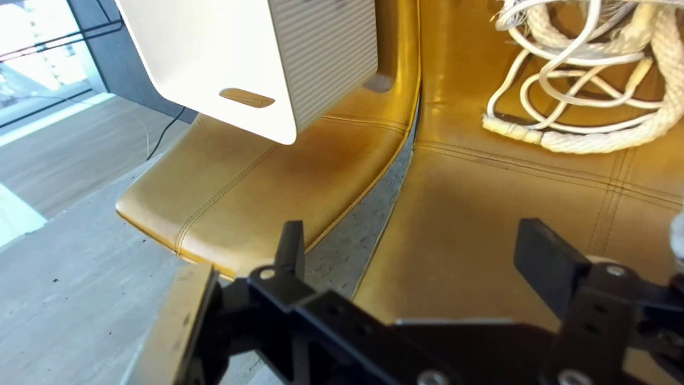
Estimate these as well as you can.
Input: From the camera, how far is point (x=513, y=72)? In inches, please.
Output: 15.7 in
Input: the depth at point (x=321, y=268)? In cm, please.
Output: 66.3 cm
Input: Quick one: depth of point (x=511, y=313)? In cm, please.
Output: 34.9 cm
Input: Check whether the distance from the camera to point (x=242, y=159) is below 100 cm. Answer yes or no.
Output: yes
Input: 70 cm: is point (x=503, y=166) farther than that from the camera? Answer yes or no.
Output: no
